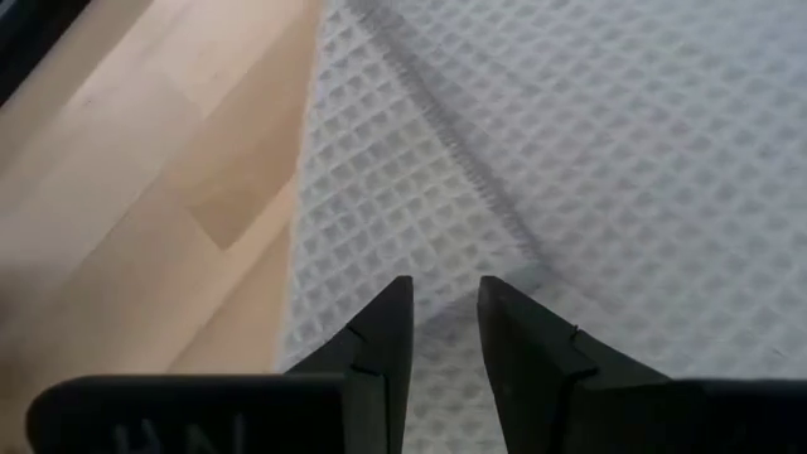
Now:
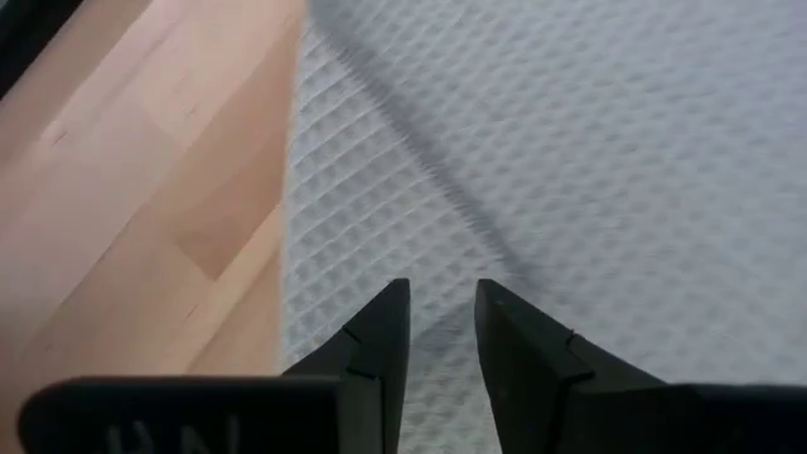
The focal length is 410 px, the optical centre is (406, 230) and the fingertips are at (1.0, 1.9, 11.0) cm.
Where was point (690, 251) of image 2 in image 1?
[740, 248]
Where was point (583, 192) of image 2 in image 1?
[620, 177]
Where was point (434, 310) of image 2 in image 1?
[446, 295]
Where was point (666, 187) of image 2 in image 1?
[718, 175]
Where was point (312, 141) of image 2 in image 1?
[329, 110]
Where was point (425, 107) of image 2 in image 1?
[453, 79]
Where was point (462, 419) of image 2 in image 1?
[468, 413]
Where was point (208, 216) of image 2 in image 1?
[225, 183]
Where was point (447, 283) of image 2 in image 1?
[461, 266]
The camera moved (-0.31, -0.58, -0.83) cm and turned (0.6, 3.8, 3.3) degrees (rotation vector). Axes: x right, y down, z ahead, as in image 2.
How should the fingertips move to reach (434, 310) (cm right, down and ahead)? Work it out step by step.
Same point in image 1: (446, 295)
Lens distortion: small
With the camera's turn undone = (446, 295) rotated by (-0.6, -3.8, -3.3) degrees = (423, 297)
Disparity in y = 297 - 310 = -13 px
Pixels from centre = 297 - 230 = 67 px
Depth = (focal length · move down - pixels from centre · move ahead) / disparity = (410 · (-0.58) - 67 · (-0.83)) / (-13) = (-237.8 - (-55.61)) / (-13) = -182.19 / (-13) = 14.0 cm
Right of the camera = (x - centre x) · depth / focal length = (434 - 406) · 14.0 / 410 = 1.0 cm
Down from the camera = (y - centre y) · depth / focal length = (310 - 230) · 14.0 / 410 = 2.7 cm
From the fingertips = (right, down, depth) - fingertips = (1.0, 2.7, 14.0) - (1.0, 1.9, 11.0) = (0.0, 0.8, 3.0) cm
Is that point where the fingertips would close? no
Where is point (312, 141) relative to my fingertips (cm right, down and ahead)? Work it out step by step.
Same point in image 1: (329, 110)
Lens distortion: small
With the camera's turn undone = (329, 110) rotated by (-0.6, -3.8, -3.3) degrees = (294, 118)
Disparity in y = 118 - 141 = -23 px
Pixels from centre = 118 - 230 = -112 px
Depth = (focal length · move down - pixels from centre · move ahead) / disparity = (410 · (-0.58) - (-112) · (-0.83)) / (-23) = (-237.8 - 92.96) / (-23) = -330.76 / (-23) = 14.4 cm
Right of the camera = (x - centre x) · depth / focal length = (312 - 406) · 14.4 / 410 = -3.3 cm
Down from the camera = (y - centre y) · depth / focal length = (141 - 230) · 14.4 / 410 = -3.1 cm
From the fingertips = (right, down, depth) - fingertips = (-3.3, -3.1, 14.4) - (1.0, 1.9, 11.0) = (-4.3, -5.0, 3.4) cm
Is that point where the fingertips would close? no
